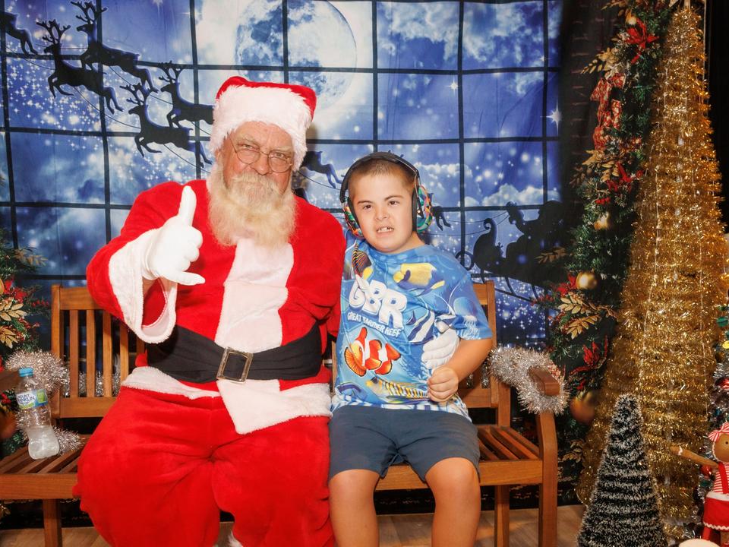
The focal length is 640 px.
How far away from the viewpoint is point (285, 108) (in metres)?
2.47

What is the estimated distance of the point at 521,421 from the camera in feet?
11.1

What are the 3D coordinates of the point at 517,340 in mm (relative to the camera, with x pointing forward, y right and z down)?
(3304, 794, 348)

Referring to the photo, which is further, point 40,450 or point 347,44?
point 347,44

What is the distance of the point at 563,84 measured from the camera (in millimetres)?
3167

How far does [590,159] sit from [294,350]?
1.86 m

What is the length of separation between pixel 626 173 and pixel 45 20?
9.45 feet

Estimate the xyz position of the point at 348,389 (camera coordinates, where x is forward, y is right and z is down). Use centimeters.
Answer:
(239, -6, 44)

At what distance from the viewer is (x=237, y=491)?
200 cm

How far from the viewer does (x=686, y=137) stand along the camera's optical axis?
9.88 feet

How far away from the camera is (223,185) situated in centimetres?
243

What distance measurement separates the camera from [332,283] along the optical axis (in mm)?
2469

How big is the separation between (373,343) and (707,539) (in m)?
1.55

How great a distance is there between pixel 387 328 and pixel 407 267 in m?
0.24

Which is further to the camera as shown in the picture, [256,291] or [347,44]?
[347,44]

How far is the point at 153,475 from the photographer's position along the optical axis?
1960mm

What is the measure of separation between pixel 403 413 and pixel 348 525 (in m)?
0.45

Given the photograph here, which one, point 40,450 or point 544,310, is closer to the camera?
point 40,450

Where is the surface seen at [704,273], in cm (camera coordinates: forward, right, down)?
(300, 160, 0)

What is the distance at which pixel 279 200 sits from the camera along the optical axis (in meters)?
2.42

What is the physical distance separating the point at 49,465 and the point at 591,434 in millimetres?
2446
